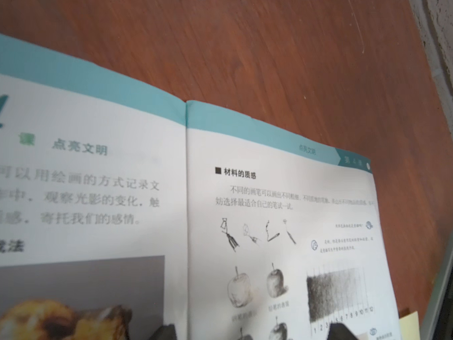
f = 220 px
How far should the fingers shift up or down, in the wrist frame, to be in line with the book? [centimetres] Use signs: + is up.
4.3
The book - right of the hand or not? True or false?
false
How far does the book lie from the point of view of this shot? [centimetres]
9.3
